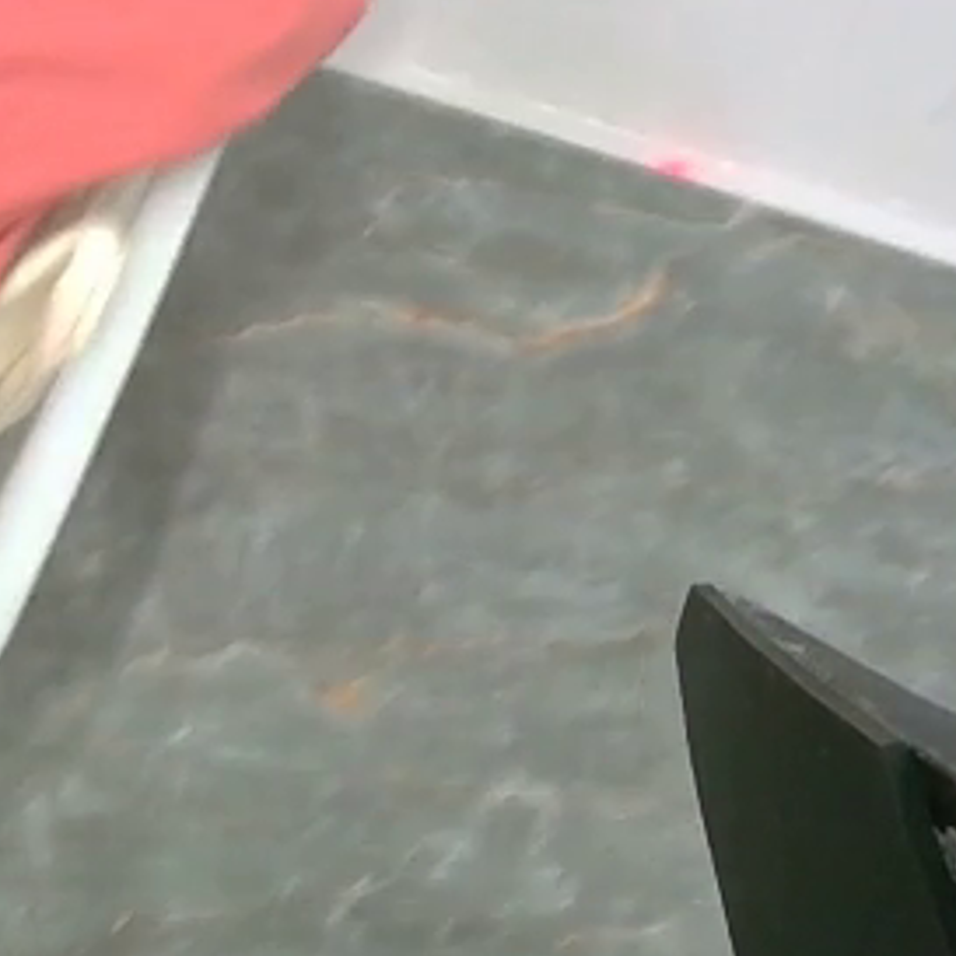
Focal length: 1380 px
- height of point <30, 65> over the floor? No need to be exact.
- 136 millimetres
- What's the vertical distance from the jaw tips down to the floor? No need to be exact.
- 219 millimetres
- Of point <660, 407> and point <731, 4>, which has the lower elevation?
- point <660, 407>
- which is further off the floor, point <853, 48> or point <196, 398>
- point <853, 48>
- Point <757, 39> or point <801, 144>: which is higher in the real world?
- point <757, 39>
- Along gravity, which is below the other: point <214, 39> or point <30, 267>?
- point <30, 267>
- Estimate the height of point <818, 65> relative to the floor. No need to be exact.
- 55 millimetres
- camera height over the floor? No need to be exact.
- 350 millimetres
